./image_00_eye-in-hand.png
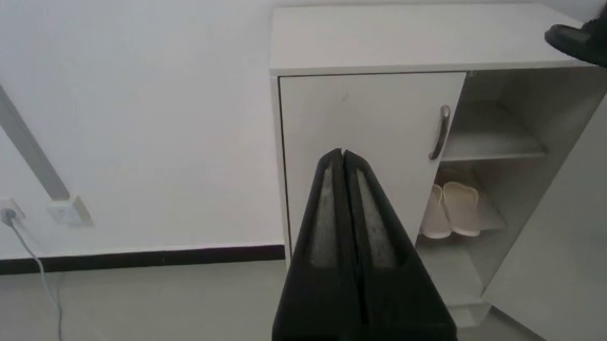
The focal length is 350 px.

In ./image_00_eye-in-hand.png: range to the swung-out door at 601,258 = 68.3cm.
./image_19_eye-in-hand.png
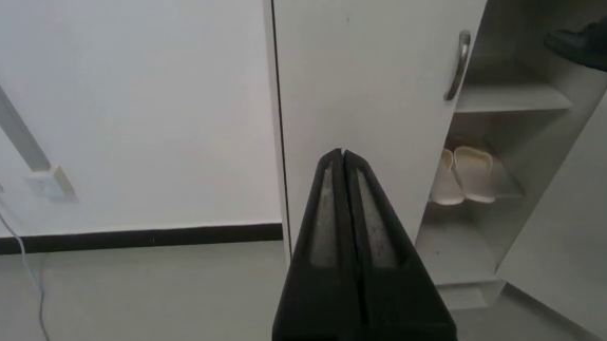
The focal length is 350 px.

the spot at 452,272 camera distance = 90.4cm.
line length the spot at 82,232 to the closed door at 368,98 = 102.9cm.
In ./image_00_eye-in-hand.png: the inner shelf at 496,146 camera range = 73.7cm.
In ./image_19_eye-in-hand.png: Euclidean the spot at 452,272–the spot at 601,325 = 32.2cm.
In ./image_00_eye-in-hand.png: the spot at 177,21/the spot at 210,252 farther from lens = The spot at 210,252.
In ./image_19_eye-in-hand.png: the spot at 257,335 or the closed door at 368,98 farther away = The spot at 257,335.
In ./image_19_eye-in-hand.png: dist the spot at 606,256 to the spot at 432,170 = 42.2cm.
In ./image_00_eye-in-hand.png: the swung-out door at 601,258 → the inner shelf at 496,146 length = 30.4cm.
